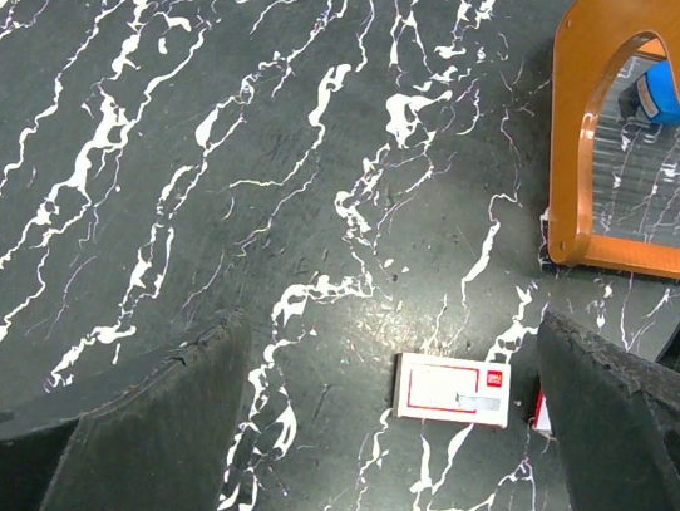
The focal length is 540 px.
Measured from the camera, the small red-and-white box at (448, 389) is 324 millimetres away.
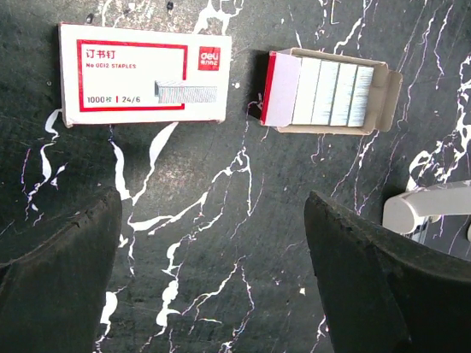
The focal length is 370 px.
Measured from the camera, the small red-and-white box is 146 millimetres away.
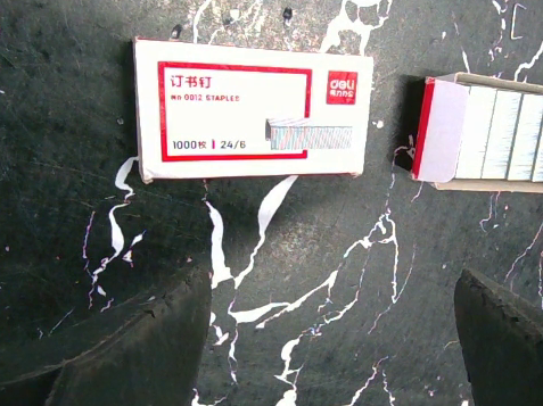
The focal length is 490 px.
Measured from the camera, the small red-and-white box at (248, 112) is 140 millimetres away.
